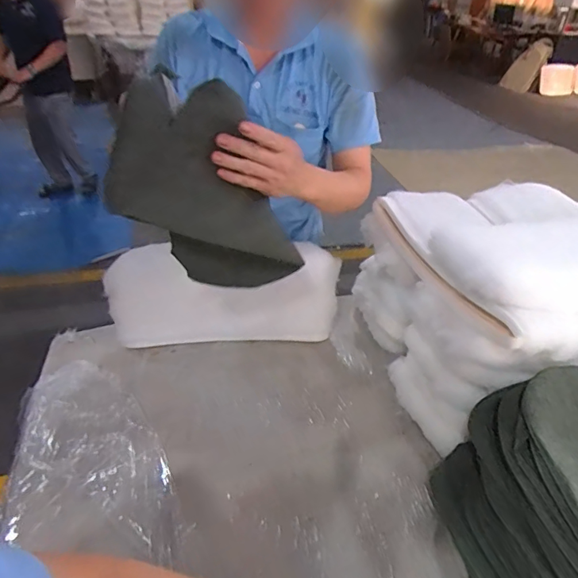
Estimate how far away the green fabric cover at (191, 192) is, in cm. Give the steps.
Edge pixels: (213, 79), (213, 286)
Actual size: about 30.3 cm
Size in the image = 286 - 79 = 207 px
Focal length: about 460 px
Distance = focal length * actual size / size in the image = 460 * 30.3 / 207 = 67.3 cm
